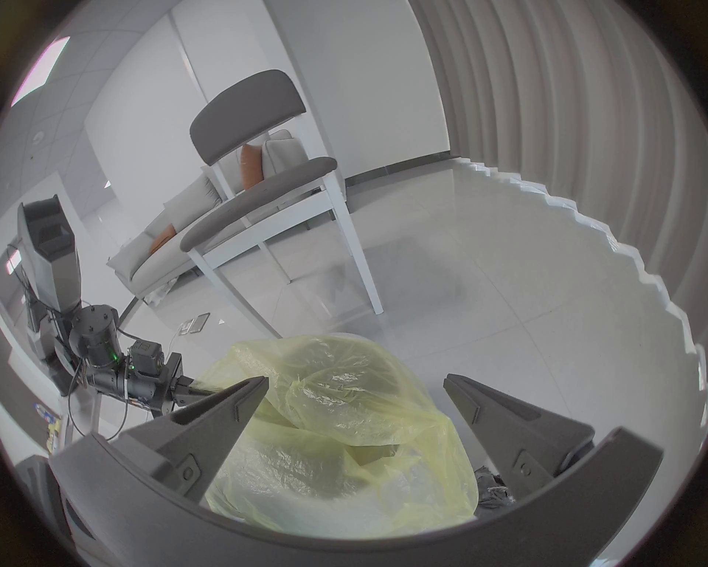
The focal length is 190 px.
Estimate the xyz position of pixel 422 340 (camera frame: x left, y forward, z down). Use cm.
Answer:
(-18.0, 48.0, 14.9)

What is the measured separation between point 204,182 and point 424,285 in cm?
202.6

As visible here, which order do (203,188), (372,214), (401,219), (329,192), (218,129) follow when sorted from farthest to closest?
1. (203,188)
2. (372,214)
3. (401,219)
4. (218,129)
5. (329,192)

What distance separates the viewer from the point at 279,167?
3.235 feet

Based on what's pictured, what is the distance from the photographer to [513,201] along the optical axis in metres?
0.775

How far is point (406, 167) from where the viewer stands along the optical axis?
164.6 cm

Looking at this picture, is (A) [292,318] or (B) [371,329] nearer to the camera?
(B) [371,329]

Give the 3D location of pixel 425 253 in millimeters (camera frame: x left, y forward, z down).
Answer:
(-280, 720, -120)

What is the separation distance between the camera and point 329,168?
1.032 feet

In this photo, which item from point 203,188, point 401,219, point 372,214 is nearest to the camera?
point 401,219

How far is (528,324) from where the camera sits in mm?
386

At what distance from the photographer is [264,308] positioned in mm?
821

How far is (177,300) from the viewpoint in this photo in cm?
134.7

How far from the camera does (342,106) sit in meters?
1.274

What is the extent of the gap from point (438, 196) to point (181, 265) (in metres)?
2.113

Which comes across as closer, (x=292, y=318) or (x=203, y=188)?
(x=292, y=318)

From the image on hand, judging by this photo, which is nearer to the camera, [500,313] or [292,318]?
[500,313]

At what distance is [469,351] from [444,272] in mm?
294

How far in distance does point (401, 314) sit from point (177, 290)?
2197 millimetres

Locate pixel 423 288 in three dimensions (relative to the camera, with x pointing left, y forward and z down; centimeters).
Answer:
(-22.6, 60.1, 1.4)

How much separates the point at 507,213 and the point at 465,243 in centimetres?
34.1

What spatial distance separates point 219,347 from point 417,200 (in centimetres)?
131.9

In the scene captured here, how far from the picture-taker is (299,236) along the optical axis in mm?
1263
